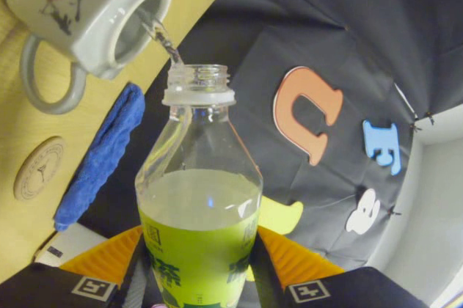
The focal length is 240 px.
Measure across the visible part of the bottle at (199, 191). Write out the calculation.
True size ≈ 5.5 cm
Edges: (135, 183), (260, 200)
Apparent size = √((260 - 135)² + (200 - 183)²) = 126 px
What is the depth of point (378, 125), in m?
0.791
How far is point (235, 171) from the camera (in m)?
0.098
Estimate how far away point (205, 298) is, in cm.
10.4
